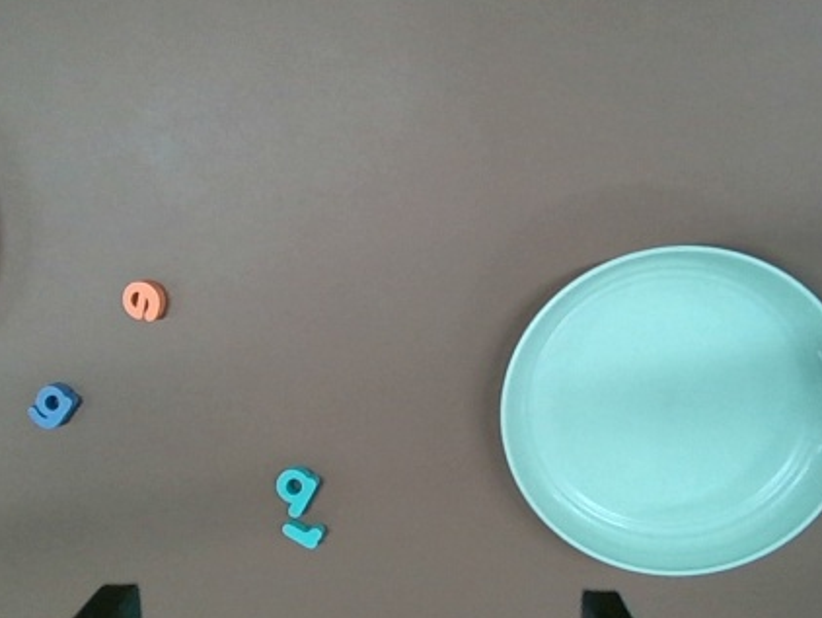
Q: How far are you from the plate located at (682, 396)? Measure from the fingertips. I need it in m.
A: 0.329
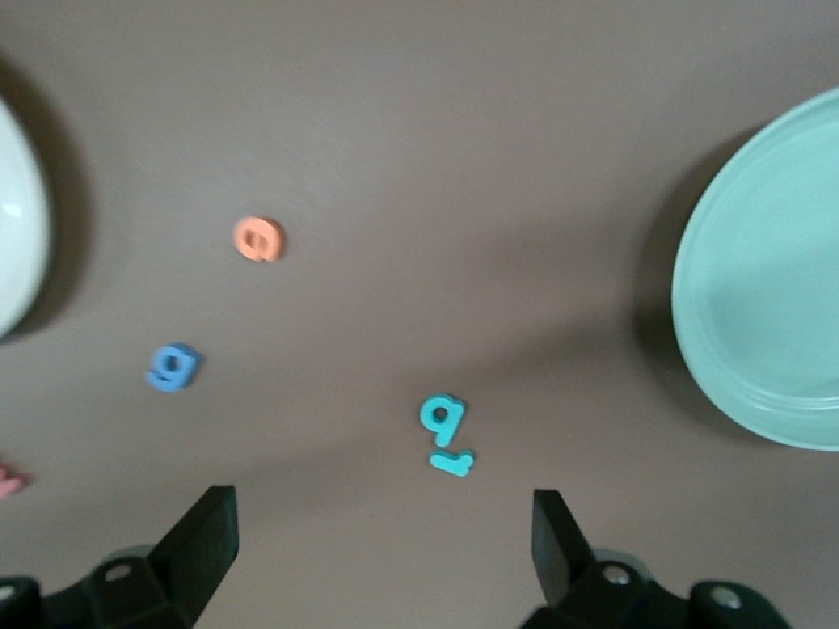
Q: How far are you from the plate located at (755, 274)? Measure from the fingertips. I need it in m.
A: 0.251
